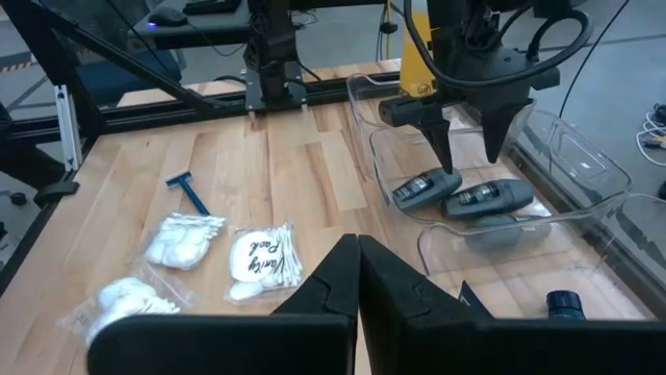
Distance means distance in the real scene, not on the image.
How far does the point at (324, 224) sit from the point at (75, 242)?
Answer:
roughly 34.5 centimeters
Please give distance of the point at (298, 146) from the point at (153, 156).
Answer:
I get 26.0 centimeters.
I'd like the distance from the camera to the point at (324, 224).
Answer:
It's 46.2 centimeters away.
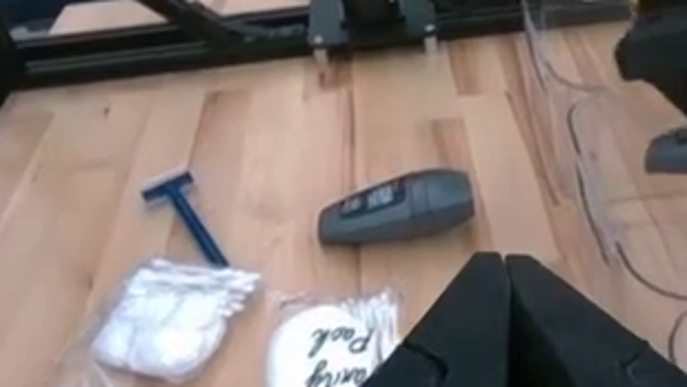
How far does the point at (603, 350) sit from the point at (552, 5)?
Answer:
roughly 68.1 centimeters
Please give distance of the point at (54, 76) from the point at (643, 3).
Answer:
I get 58.3 centimeters.
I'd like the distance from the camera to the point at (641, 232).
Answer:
It's 47.5 centimeters away.
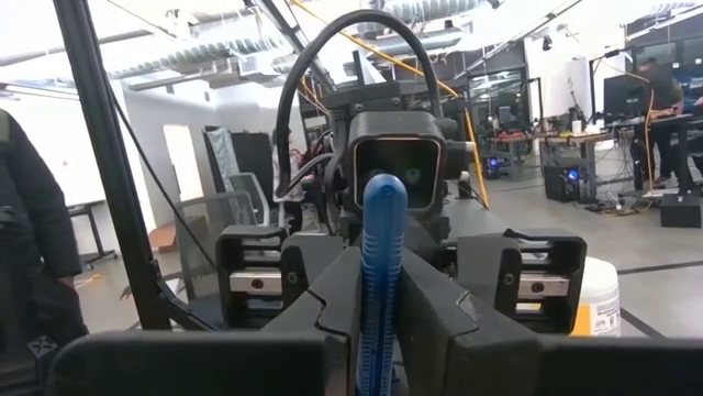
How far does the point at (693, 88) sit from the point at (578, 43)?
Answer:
roughly 146.2 centimeters
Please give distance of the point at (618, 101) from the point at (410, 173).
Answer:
I get 502.4 centimeters.
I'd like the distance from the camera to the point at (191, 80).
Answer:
It's 509.8 centimeters away.
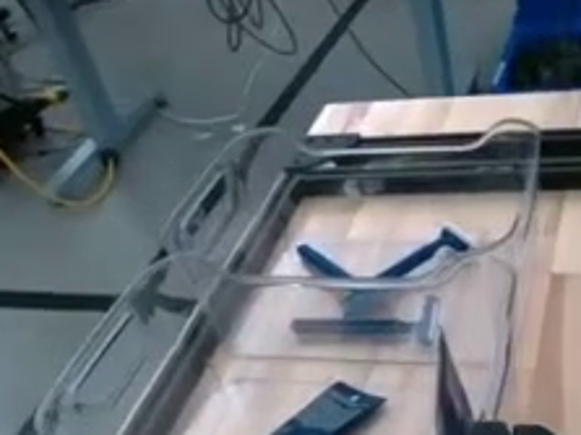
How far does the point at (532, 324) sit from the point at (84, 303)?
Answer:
roughly 189.2 centimeters
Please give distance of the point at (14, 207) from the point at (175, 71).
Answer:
I get 91.8 centimeters.
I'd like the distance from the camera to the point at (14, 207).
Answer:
It's 290.3 centimeters away.
